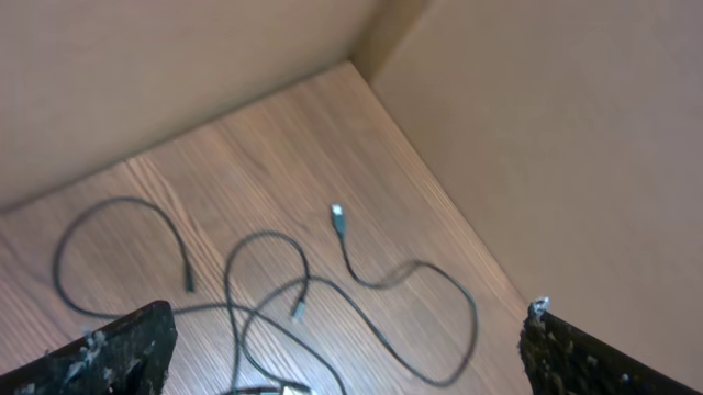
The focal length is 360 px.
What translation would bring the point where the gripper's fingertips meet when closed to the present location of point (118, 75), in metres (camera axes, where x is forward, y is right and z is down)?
(0.247, -0.227, -0.153)

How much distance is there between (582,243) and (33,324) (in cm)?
68.3

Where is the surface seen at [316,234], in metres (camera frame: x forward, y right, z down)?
(0.529, -0.053, 0.053)

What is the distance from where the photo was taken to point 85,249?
0.41 m

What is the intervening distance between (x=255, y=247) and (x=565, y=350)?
0.45m

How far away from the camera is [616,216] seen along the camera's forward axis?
1.474ft

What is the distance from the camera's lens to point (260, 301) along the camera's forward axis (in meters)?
0.47

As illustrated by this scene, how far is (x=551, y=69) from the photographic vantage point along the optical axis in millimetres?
421

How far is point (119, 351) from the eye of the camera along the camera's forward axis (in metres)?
0.07

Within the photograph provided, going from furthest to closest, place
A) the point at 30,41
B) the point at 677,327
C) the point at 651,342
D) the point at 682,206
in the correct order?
the point at 651,342, the point at 677,327, the point at 682,206, the point at 30,41

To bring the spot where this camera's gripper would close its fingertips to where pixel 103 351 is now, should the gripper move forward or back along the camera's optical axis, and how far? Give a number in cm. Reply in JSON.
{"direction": "back", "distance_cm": 2.7}

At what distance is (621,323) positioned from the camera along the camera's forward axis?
521 millimetres

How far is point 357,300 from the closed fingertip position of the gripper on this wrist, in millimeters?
442

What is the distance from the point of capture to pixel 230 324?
448 millimetres

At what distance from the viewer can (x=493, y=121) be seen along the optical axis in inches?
20.15

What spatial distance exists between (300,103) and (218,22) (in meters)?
0.23

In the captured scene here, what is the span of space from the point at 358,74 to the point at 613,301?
1.795 feet

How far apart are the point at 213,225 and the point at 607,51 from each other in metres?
0.51

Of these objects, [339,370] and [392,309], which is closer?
[339,370]

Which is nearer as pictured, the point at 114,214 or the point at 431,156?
the point at 114,214

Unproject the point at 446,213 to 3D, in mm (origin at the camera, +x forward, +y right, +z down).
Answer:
(635, 166, 27)

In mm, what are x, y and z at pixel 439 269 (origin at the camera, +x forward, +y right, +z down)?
(593, 145, 118)

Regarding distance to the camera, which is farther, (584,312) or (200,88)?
(584,312)

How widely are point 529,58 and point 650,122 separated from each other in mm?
147

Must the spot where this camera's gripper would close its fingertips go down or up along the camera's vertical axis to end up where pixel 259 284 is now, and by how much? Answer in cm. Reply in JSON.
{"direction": "down", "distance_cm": 8.2}

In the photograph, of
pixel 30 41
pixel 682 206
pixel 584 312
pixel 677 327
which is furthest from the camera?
pixel 584 312

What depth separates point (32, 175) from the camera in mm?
382
